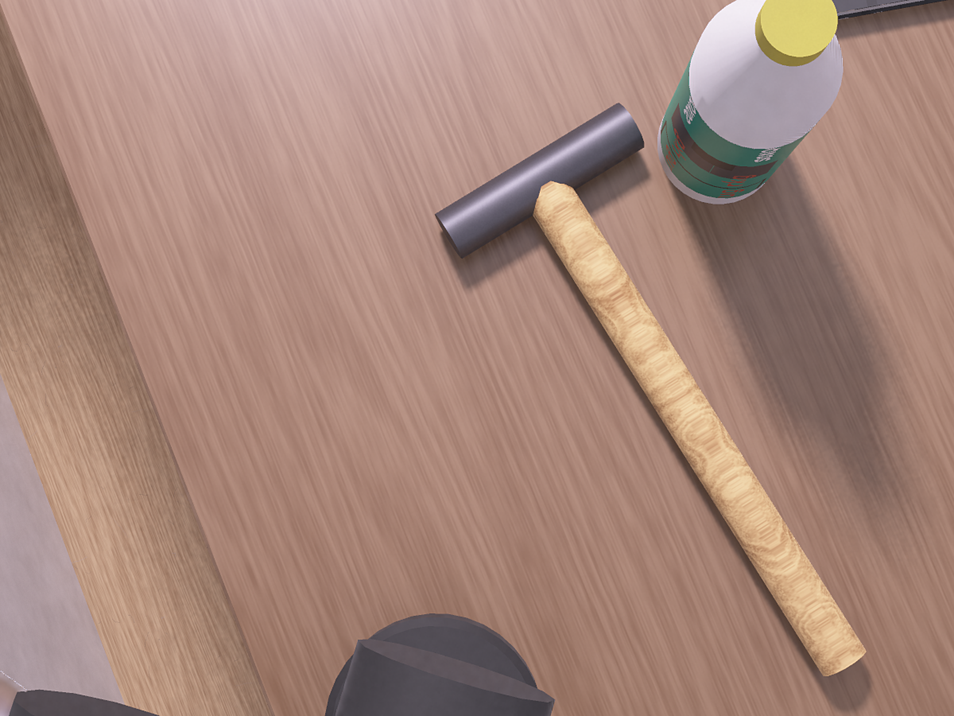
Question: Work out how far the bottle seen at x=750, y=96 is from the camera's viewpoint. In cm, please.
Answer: Approximately 63.3cm.

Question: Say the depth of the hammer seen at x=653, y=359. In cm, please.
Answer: Approximately 76.0cm.

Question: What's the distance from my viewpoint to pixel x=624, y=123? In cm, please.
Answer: Approximately 77.0cm.

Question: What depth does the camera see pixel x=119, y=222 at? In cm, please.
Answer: Approximately 79.3cm.

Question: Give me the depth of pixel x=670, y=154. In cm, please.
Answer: Approximately 76.2cm.

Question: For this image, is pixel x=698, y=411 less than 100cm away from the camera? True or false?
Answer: True.

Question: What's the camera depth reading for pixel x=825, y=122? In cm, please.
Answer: Approximately 79.7cm.

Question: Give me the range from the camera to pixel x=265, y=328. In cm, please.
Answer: Approximately 78.7cm.

